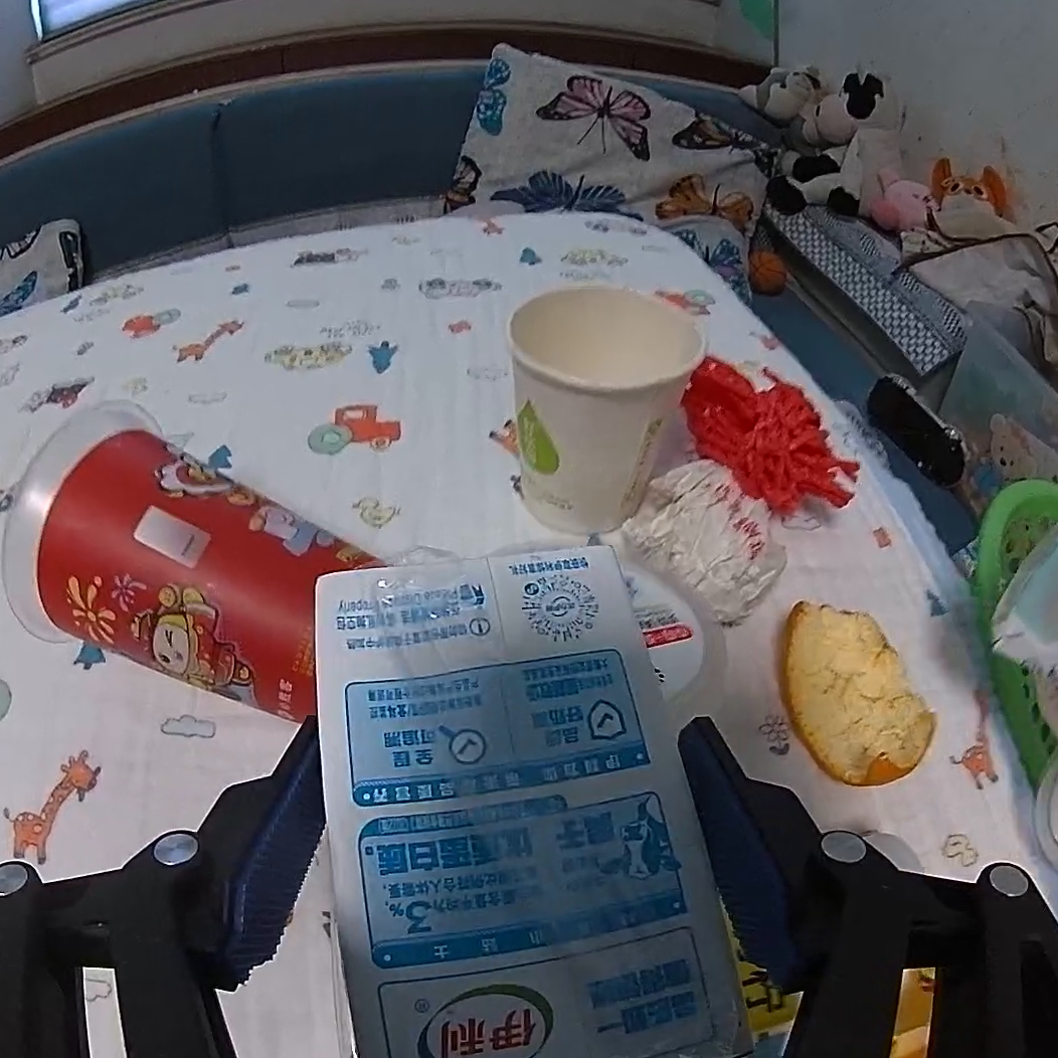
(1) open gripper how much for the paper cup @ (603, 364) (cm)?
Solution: 5.7cm
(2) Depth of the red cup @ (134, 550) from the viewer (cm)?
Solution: 15.5cm
